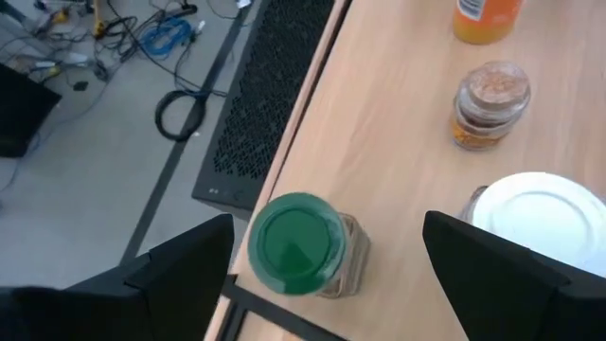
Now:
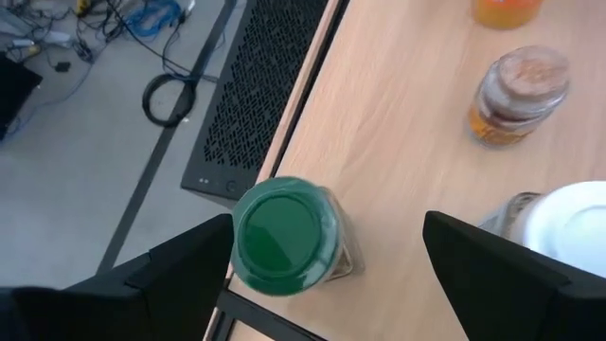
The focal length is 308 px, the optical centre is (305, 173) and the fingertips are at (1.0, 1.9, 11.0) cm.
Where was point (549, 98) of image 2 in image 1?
[513, 106]
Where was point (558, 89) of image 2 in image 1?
[518, 98]
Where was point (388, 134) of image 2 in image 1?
[379, 140]
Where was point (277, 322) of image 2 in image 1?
[285, 314]
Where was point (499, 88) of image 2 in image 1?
[470, 99]
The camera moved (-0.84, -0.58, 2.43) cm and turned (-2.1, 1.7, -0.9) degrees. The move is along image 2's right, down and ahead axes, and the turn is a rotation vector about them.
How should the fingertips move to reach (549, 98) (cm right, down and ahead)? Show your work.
Match in image 1: (513, 106)
Lens distortion: small
Without the rotation = (513, 106) rotated by (2.1, -1.7, 0.9) degrees = (503, 99)
Disparity in x = 503 − 549 = -46 px
Pixels from centre = 503 − 305 = 198 px
Depth = (focal length × move right − pixels from centre × move ahead) ÷ disparity = (308 × (-0.84) − 198 × 2.43) ÷ (-46) = (-258.72 − 481.14) ÷ (-46) = -739.86 ÷ (-46) = 16.1 cm
Right of the camera ≈ 13.0 cm
Down from the camera ≈ -4.0 cm
From the fingertips = (right, down, depth) − fingertips = (13.0, -4.0, 16.1) − (1.0, 1.9, 11.0) = (12.0, -5.9, 5.1) cm
If I closed now, would that point be between the fingertips? no
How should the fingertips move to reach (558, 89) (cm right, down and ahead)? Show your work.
Match in image 1: (518, 98)
Lens distortion: small
Without the rotation = (518, 98) rotated by (2.1, -1.7, 0.9) degrees = (508, 91)
Disparity in x = 508 − 558 = -50 px
Pixels from centre = 508 − 305 = 203 px
Depth = (focal length × move right − pixels from centre × move ahead) ÷ disparity = (308 × (-0.84) − 203 × 2.43) ÷ (-50) = (-258.72 − 493.29) ÷ (-50) = -752.01 ÷ (-50) = 15.0 cm
Right of the camera ≈ 12.5 cm
Down from the camera ≈ -4.2 cm
From the fingertips = (right, down, depth) − fingertips = (12.5, -4.2, 15.0) − (1.0, 1.9, 11.0) = (11.5, -6.1, 4.0) cm
If I closed now, would that point be between the fingertips? no
